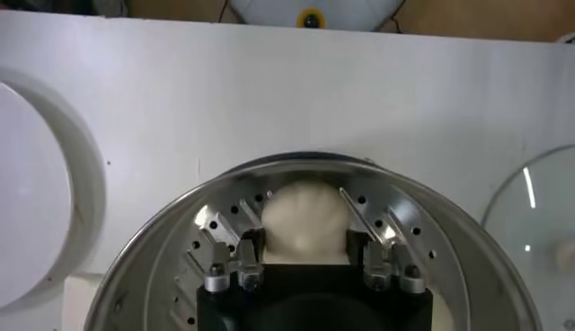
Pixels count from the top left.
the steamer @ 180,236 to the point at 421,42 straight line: 37.3 centimeters
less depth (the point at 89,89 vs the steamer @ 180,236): the steamer @ 180,236
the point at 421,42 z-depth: 38.5 centimeters
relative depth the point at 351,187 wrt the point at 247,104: -12.5 centimeters
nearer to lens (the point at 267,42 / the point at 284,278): the point at 284,278
